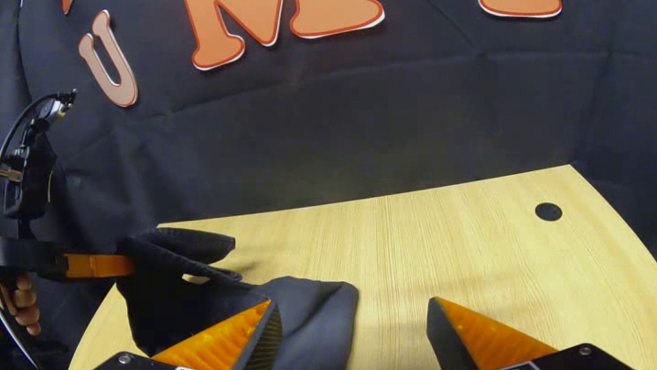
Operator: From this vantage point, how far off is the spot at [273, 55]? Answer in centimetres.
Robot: 44.1 centimetres
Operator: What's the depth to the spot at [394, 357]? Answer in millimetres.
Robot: 292 millimetres
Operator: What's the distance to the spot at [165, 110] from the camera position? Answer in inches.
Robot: 22.1 inches
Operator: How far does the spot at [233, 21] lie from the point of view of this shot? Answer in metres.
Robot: 0.403 metres
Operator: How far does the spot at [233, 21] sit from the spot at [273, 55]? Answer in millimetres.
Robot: 101 millimetres
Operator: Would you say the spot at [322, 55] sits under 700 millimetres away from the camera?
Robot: yes
